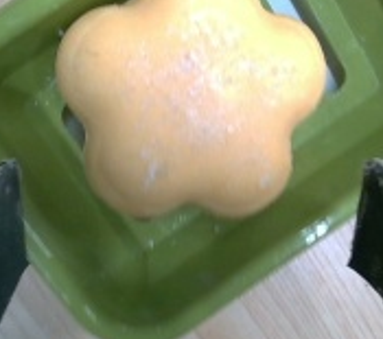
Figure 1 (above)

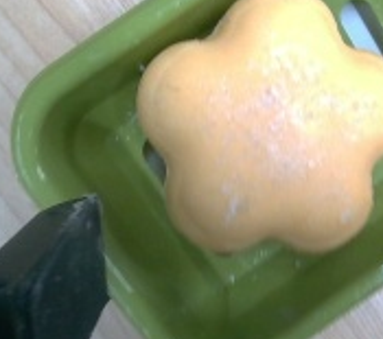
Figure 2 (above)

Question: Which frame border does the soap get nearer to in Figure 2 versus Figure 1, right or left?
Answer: right

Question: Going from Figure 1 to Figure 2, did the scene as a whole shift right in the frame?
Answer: yes

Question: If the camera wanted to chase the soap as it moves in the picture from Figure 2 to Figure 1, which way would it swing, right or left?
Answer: left

